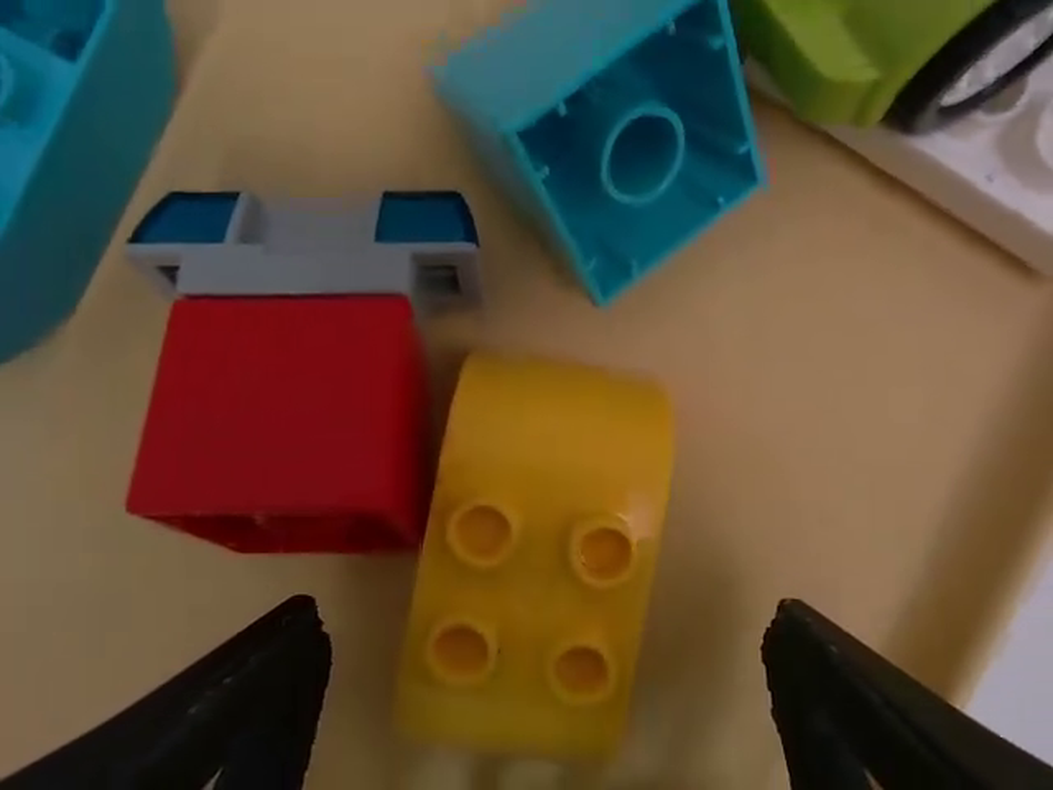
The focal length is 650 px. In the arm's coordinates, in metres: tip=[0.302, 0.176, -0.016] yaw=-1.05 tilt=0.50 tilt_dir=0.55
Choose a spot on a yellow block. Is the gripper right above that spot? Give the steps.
Yellow block: pixel (535, 558)
Spot straight below the gripper: (543, 634)
Error right in the picture: about -0.002 m
Error up in the picture: about 0.013 m
Picture right, in the arm's axes = (cos(yaw), sin(yaw)) = (cos(-1.05), sin(-1.05)) = (0.498, -0.867)
Picture up, in the arm's axes = (-sin(yaw), cos(yaw)) = (0.867, 0.498)
Move = error right * picture right + error up * picture up = -0.002 * (0.498, -0.867) + 0.013 * (0.867, 0.498) = (0.010, 0.008) m
Goal = tip + move = (0.302, 0.176) + (0.010, 0.008) = (0.312, 0.184) m
Length of the move = sqrt(0.010^2 + 0.008^2) = 0.013 m
Lined up (within 0.02 m)? 0.013 < 0.02, so yes
